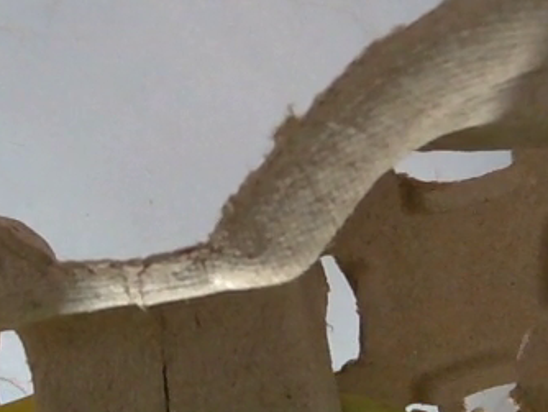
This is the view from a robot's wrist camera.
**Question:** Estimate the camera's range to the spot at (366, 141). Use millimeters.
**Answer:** ~65 millimeters

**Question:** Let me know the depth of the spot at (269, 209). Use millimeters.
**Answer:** ~64 millimeters

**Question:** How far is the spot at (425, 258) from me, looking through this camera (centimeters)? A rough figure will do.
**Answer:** ~10 centimeters

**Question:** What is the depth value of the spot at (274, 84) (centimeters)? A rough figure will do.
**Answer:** ~26 centimeters

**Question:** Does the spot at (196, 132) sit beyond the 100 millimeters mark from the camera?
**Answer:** Yes

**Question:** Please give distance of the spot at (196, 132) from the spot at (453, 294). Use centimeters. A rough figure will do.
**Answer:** ~17 centimeters

